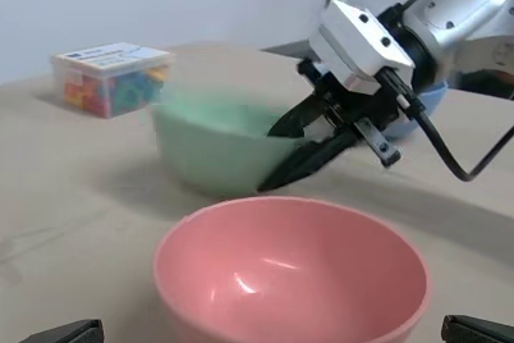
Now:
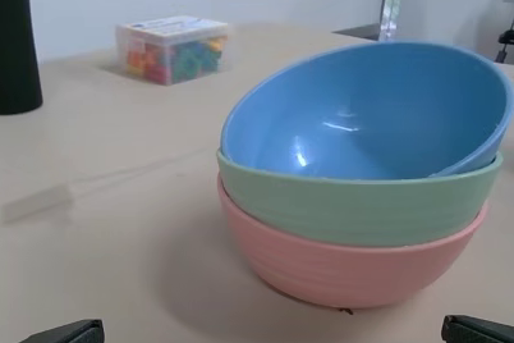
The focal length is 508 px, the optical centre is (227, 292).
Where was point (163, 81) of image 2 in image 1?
[102, 114]
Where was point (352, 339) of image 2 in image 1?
out of view
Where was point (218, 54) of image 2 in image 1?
[159, 84]
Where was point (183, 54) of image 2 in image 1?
[123, 85]
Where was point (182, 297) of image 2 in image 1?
out of view
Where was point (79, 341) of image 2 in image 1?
on the gripper
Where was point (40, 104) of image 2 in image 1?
out of view
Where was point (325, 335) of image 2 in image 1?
out of view
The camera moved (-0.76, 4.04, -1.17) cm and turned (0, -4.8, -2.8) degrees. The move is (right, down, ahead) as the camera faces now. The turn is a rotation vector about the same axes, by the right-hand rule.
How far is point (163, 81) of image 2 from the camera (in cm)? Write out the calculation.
In image 1: (102, 114)
Lens distortion: small
Without the rotation = (102, 114) rotated by (0, 4.8, 2.8) degrees = (155, 112)
Shift in y = 112 − 81 = 31 px
Pixels from centre = 112 − 292 = -180 px
Depth = (focal length × move down − pixels from centre × move ahead) / shift = (508 × 4.04 − (-180) × (-1.17)) / 31 = (2052.32 − 210.6) / 31 = 1841.72 / 31 = 59.4 cm
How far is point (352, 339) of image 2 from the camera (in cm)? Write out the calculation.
In image 1: out of view, so can't triangulate
Depth by eye ≈ 24.2 cm
